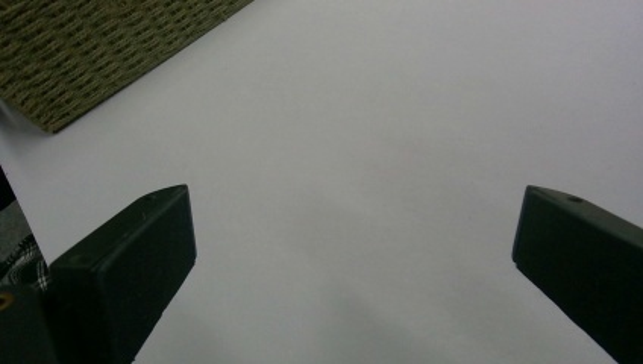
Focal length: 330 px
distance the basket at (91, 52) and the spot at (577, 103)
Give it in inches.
About 17.5 inches.
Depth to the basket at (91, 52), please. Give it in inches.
About 13.4 inches.
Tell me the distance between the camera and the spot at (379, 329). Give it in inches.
About 7.1 inches.
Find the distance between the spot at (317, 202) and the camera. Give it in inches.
About 9.2 inches.
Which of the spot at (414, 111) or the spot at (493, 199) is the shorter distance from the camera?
The spot at (493, 199).
